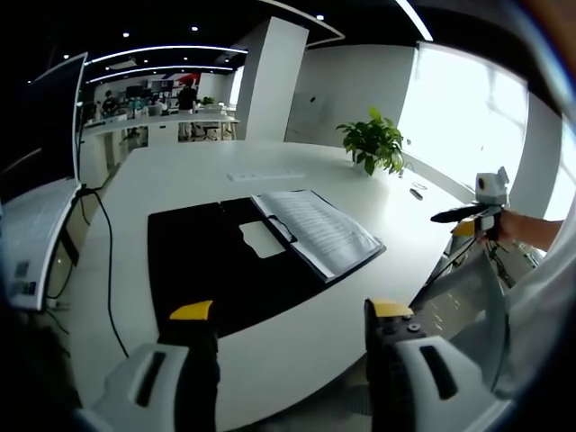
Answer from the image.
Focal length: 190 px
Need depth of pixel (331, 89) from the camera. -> 278.5 cm.
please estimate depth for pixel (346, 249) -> Depth: 37.5 cm.
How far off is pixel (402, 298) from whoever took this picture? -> Its depth is about 29.6 cm.
